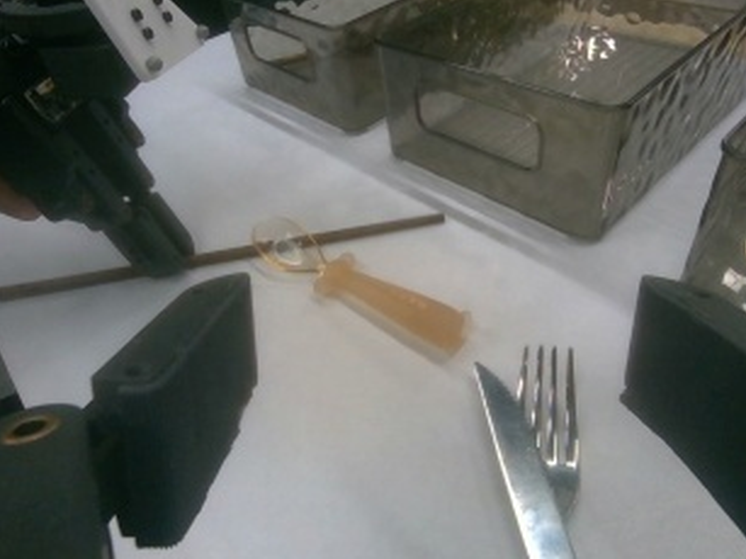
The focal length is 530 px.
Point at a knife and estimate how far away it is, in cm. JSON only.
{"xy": [543, 528], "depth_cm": 17.2}
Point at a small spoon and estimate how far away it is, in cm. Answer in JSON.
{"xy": [421, 317], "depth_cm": 23.8}
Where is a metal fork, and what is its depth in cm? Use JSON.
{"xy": [552, 424], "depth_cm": 20.1}
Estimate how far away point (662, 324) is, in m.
0.090
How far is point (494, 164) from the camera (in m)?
0.283
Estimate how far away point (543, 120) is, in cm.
24.2
